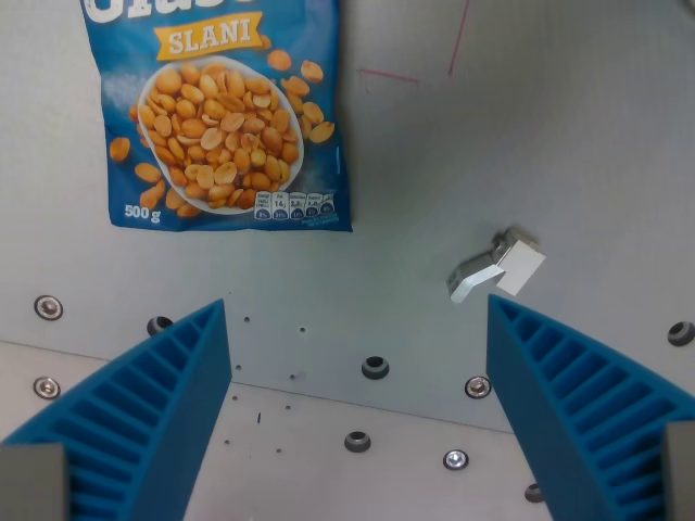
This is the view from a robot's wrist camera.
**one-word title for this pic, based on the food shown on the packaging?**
Peanuts

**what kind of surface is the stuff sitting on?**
A flat grey surface with bolts and holes in it.

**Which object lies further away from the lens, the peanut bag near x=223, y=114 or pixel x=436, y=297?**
Pixel x=436, y=297

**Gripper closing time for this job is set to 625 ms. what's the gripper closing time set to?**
625 ms

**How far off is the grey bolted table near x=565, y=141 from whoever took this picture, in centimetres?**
37.8 centimeters

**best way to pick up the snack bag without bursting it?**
grip gently, low force

